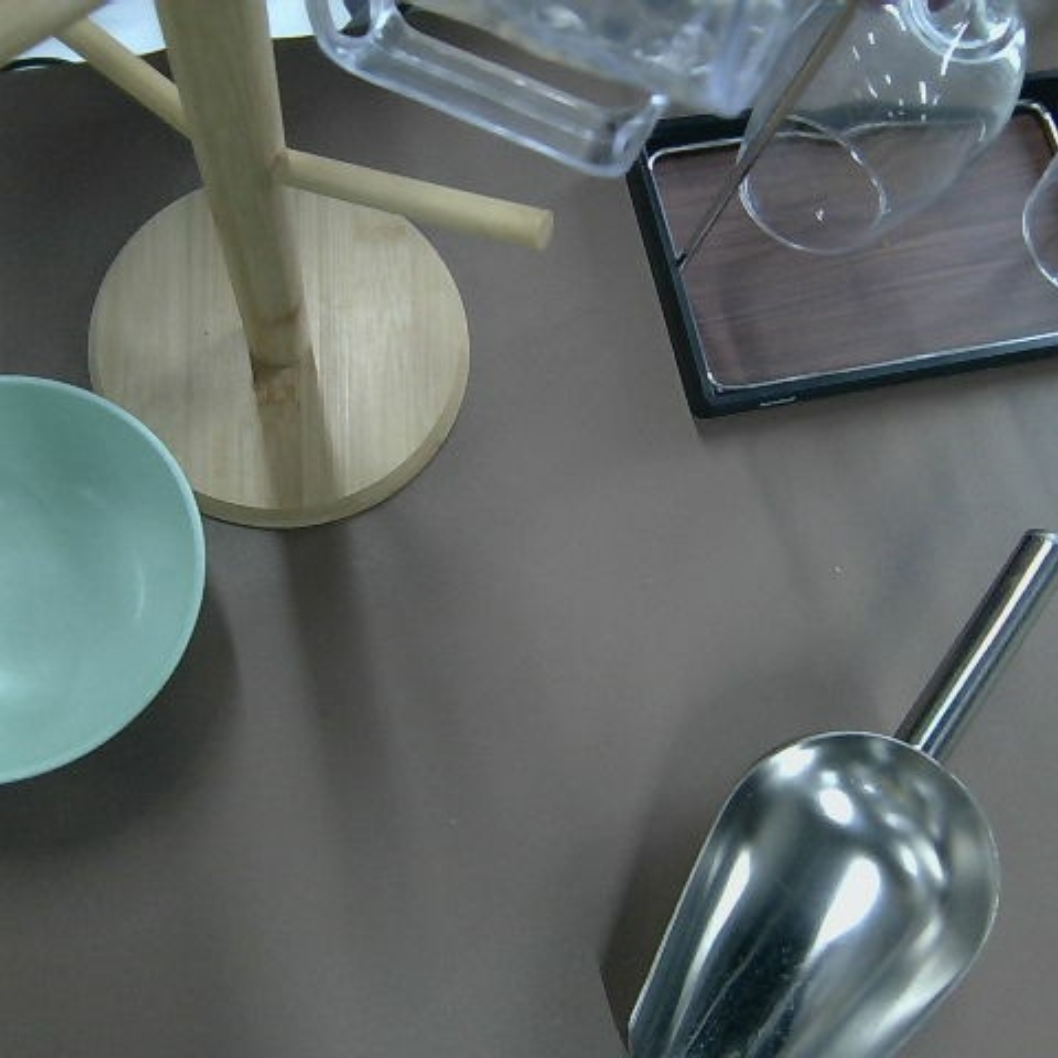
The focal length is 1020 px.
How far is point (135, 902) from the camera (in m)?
0.355
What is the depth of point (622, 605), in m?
0.397
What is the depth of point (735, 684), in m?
0.394
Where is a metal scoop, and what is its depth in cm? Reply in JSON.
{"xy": [838, 904], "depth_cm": 35.3}
